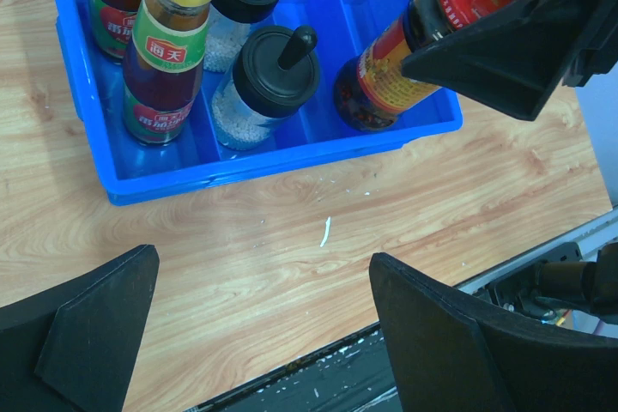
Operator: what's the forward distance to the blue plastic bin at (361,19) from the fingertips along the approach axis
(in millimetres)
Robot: 384 mm.
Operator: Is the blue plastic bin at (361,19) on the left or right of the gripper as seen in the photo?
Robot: Right.
